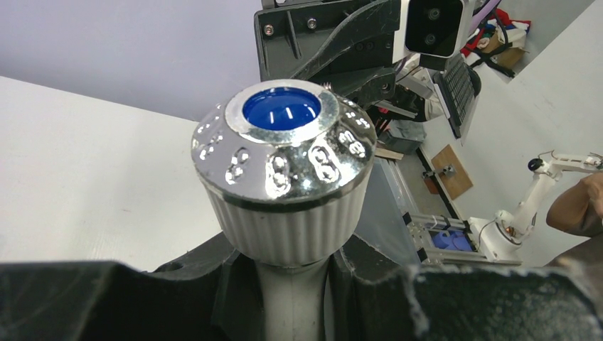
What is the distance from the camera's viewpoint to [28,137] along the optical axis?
1.917 ft

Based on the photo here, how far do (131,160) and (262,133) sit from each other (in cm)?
69.3

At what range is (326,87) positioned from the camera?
0.220 meters

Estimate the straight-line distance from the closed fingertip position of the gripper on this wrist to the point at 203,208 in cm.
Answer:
54.6

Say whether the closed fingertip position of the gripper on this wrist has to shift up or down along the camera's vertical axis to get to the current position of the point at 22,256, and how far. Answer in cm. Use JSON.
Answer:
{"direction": "down", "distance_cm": 10.8}

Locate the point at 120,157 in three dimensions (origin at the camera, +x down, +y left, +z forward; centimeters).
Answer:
(-3.5, 38.9, 64.3)

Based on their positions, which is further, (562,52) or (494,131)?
(494,131)

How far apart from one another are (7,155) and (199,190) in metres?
0.335

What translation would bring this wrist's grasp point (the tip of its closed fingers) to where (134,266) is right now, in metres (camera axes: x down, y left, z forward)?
(0.140, 0.286, 0.369)

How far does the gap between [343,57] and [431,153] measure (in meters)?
2.879

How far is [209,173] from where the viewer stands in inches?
2.30

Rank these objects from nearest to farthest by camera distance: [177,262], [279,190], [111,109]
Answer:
[279,190]
[177,262]
[111,109]

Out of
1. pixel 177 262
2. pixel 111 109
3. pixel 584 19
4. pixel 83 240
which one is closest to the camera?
pixel 177 262

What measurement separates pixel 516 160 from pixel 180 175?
235.7cm

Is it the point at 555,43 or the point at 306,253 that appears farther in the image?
the point at 555,43

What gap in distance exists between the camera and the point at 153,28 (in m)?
0.675

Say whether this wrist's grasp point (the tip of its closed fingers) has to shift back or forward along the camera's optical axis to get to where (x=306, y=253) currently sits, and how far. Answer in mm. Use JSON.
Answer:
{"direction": "back", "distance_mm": 78}

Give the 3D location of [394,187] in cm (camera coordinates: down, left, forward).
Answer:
(4.3, -29.1, 101.3)

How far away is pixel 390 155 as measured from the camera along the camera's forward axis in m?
1.114

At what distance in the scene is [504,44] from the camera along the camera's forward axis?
2.334 metres

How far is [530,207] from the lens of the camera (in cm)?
89.5

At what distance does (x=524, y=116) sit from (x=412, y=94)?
126.3cm

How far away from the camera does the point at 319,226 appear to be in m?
0.065

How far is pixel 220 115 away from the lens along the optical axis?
67mm

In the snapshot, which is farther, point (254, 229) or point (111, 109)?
point (111, 109)

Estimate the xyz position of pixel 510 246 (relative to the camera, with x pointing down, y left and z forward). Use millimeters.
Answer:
(225, -634, 943)

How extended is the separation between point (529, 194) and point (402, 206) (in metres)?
0.360
